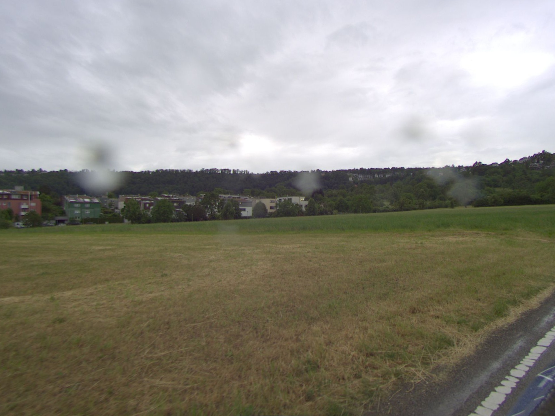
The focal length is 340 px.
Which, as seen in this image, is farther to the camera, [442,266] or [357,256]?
[357,256]

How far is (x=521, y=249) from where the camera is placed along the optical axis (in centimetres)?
1098

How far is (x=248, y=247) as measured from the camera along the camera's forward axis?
43.8ft

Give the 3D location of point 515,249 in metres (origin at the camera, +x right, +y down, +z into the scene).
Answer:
(7.44, 1.25, 10.88)

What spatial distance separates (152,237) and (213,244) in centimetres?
696

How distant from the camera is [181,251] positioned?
41.1 feet

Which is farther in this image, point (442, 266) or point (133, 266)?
point (133, 266)

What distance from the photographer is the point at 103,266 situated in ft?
29.6

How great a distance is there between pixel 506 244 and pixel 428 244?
2.51 meters

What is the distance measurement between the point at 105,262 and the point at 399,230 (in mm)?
14408

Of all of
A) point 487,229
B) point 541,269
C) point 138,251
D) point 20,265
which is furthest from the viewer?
point 487,229

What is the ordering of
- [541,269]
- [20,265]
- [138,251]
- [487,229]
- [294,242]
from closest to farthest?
[541,269] → [20,265] → [138,251] → [294,242] → [487,229]

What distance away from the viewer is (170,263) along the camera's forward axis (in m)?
9.18

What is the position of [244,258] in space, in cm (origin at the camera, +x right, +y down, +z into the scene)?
(-94, 139, 987)

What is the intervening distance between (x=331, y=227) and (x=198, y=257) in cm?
1256

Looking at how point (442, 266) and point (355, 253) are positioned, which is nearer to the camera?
point (442, 266)

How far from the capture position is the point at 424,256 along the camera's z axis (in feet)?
30.7

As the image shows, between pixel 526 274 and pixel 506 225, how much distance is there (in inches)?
487

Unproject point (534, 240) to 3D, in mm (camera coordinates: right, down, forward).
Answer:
(10039, 1202, 13653)

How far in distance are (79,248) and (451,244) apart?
1472 centimetres

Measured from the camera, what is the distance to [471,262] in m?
8.71

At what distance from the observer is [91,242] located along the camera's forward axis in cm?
1738

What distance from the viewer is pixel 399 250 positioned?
35.2 feet
